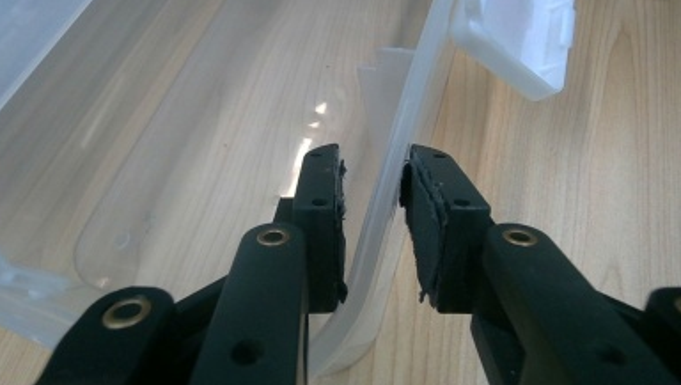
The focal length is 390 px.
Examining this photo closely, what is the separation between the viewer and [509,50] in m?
0.134

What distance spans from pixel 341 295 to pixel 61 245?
0.679ft

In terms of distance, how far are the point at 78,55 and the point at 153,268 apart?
19.2 centimetres

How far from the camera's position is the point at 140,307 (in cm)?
6.3

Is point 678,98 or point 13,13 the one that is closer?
point 678,98

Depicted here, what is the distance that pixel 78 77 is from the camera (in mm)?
279

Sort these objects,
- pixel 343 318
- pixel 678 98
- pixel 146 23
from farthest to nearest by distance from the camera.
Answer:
pixel 146 23
pixel 678 98
pixel 343 318

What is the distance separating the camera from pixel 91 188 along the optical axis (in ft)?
0.769

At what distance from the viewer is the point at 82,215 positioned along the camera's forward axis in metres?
0.228

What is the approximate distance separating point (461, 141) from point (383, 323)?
0.103m

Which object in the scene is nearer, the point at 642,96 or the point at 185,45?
the point at 642,96

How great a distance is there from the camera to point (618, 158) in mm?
187

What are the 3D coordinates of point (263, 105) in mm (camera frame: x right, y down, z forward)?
(-48, -54, 239)

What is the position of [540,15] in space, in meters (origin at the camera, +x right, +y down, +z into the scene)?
(0.080, -0.071, 0.150)

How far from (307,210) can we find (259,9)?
0.798 feet

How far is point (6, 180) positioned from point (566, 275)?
0.314 meters

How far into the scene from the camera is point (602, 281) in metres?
0.165

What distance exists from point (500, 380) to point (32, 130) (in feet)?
1.043

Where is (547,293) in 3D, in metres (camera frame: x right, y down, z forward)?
(0.033, 0.016, 0.061)

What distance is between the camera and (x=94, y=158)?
24.4 centimetres

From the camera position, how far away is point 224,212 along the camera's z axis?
0.212m

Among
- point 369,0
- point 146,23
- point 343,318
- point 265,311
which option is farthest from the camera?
point 146,23

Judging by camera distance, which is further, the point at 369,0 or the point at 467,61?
the point at 369,0
